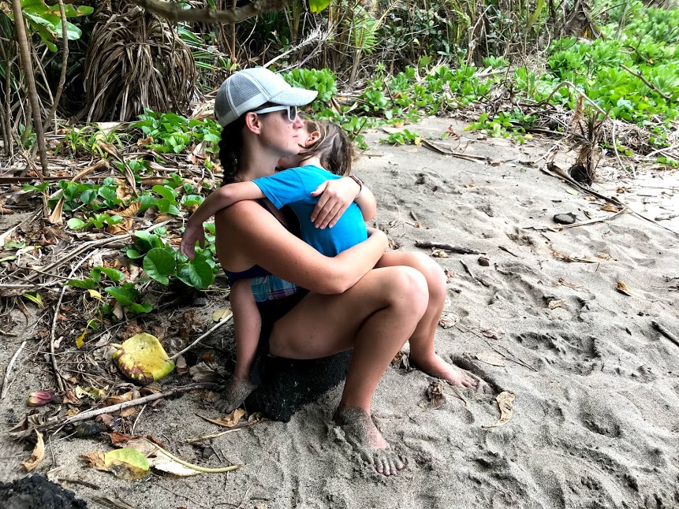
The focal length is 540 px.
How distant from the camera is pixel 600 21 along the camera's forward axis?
9.96 meters

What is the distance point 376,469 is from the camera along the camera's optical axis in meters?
1.76

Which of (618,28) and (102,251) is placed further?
(618,28)

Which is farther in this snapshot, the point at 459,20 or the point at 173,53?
the point at 459,20

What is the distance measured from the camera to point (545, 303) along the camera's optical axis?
2728 mm

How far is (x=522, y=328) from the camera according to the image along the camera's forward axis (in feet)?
8.27

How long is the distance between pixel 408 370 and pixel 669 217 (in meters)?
2.63

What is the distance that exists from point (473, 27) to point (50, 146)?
5917 millimetres

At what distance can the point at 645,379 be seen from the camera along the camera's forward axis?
2.20m

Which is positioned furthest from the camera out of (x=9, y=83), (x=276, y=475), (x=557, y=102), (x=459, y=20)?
(x=459, y=20)

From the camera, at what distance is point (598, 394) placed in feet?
6.84

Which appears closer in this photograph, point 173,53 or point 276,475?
point 276,475

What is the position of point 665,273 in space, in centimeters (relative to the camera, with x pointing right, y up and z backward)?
(182, -11, -303)

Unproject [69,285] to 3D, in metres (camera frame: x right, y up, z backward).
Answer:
(-1.19, -0.14, -2.39)

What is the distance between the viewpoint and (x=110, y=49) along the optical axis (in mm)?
4161

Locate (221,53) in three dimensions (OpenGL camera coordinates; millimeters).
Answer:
(-1214, 2068, -5583)

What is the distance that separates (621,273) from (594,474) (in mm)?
1613

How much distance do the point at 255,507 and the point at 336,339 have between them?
58cm

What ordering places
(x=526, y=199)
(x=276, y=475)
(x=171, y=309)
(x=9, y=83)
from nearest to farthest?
1. (x=276, y=475)
2. (x=171, y=309)
3. (x=9, y=83)
4. (x=526, y=199)

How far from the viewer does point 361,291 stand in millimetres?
1770

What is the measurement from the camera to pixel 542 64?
24.5 feet

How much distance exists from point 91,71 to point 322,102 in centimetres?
201

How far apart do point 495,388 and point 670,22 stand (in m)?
11.9
